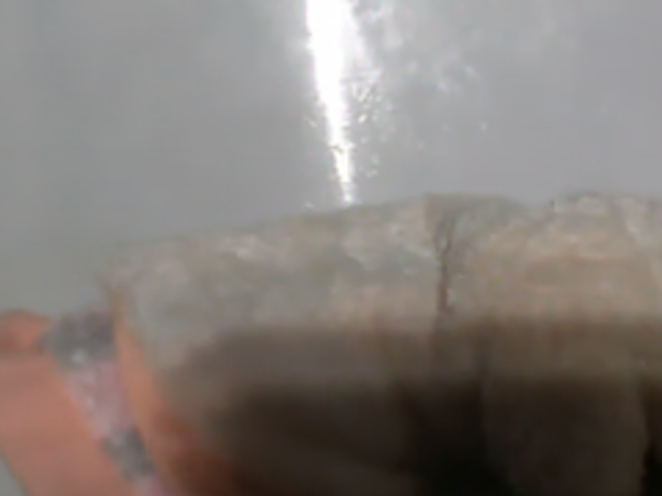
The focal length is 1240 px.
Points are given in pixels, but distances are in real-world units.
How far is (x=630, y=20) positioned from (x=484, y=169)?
2.09 inches

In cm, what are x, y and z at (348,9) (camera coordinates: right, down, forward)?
(0.5, -6.1, 31.5)

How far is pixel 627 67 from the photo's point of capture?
31.7 centimetres

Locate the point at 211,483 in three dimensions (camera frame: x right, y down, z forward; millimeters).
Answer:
(-16, 31, 163)

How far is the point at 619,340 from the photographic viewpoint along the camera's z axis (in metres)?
0.157

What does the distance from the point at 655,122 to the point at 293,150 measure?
93 millimetres

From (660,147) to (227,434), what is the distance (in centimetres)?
19.0

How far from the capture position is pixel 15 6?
1.029ft

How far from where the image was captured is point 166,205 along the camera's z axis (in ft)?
1.040

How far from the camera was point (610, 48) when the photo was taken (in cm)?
31.6

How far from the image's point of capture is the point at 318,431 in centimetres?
16.3

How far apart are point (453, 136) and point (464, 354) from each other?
0.161 meters

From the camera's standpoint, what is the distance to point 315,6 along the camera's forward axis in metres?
0.315

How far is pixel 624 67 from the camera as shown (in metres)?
0.317

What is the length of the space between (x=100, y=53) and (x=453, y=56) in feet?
0.294

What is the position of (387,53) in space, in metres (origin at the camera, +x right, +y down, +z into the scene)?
(0.014, -0.050, 0.316)

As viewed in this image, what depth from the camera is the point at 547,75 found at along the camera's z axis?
0.316 meters
